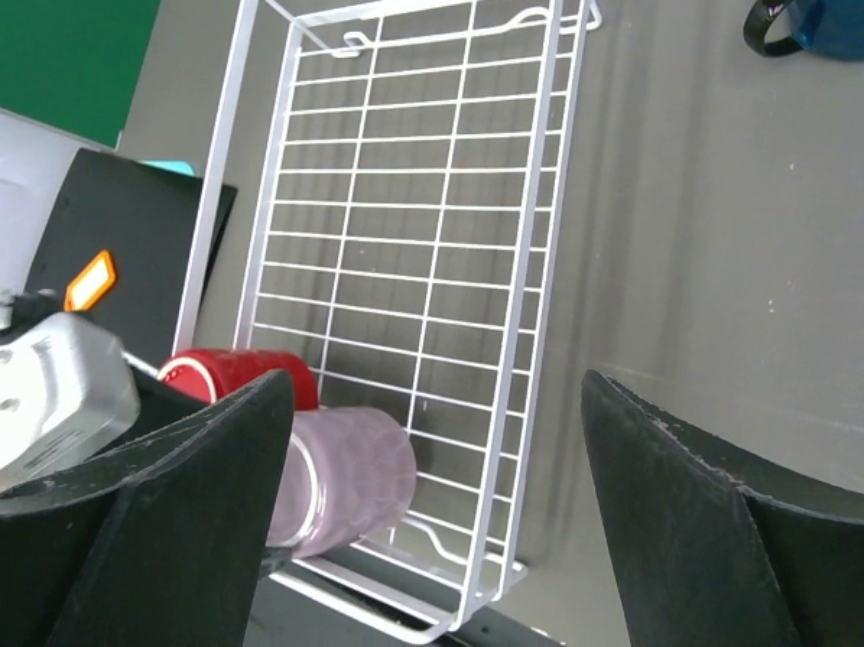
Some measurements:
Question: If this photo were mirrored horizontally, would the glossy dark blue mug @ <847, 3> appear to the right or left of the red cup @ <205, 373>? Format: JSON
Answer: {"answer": "left"}

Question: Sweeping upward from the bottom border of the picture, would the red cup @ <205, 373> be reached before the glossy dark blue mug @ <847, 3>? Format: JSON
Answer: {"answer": "yes"}

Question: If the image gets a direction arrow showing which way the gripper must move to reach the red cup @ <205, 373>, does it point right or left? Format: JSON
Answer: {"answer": "left"}

